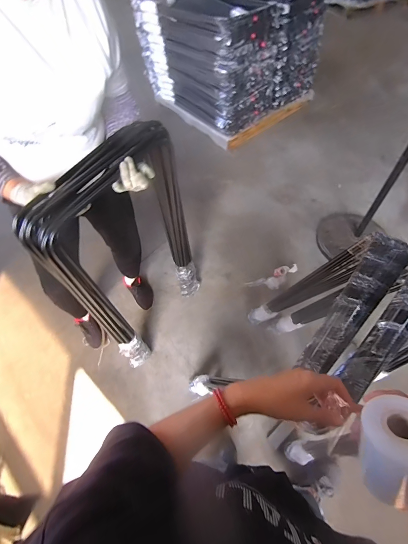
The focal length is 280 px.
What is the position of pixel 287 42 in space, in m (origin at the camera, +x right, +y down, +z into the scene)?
(0.574, -1.584, 1.953)

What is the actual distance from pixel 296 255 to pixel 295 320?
24.87 inches

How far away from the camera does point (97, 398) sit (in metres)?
1.32

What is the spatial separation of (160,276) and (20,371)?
2.730 ft

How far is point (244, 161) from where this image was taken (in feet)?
7.01

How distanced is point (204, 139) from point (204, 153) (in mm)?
95

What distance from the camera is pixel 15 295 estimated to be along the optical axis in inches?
63.68

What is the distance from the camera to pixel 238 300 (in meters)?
1.57

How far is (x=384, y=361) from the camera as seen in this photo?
45.9 cm

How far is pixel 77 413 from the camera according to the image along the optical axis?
129.1 centimetres

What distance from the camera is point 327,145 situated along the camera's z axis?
83.33 inches

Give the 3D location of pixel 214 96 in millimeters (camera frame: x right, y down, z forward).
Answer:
(73, -1255, 2020)

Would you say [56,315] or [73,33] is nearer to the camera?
[73,33]

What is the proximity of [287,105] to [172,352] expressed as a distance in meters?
2.18

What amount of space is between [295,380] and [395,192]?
75.25 inches

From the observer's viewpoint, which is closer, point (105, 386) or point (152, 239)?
point (105, 386)

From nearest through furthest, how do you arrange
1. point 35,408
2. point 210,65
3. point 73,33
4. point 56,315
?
1. point 73,33
2. point 35,408
3. point 56,315
4. point 210,65

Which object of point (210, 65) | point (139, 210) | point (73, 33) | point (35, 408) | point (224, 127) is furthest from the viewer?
point (224, 127)

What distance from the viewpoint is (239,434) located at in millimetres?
1187

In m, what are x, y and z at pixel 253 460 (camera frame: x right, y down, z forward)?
(0.201, 0.762, 1.142)

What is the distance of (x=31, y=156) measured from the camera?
2.197 ft

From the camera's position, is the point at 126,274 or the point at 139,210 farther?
the point at 139,210

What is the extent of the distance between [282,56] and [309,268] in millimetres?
1549
